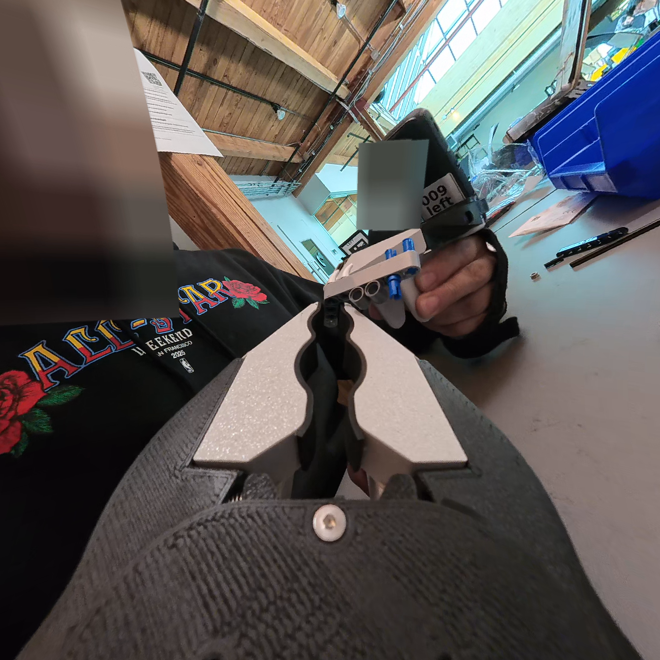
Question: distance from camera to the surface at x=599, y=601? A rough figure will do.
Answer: 2 inches.

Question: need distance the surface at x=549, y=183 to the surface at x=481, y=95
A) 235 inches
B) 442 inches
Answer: A

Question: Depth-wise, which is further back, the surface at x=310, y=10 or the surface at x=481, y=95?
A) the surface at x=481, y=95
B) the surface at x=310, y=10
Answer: A

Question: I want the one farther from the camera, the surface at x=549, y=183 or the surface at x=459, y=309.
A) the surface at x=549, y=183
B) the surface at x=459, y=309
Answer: A

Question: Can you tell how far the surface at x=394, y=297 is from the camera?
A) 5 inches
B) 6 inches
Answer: A

